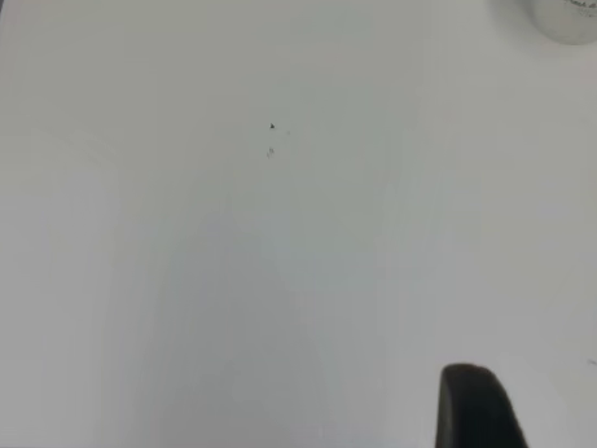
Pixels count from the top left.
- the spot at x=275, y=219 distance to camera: 538 mm
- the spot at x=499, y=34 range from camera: 608 mm
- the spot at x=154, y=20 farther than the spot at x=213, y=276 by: 99 mm
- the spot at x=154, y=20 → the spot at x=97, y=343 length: 262 mm
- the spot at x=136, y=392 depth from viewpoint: 485 mm
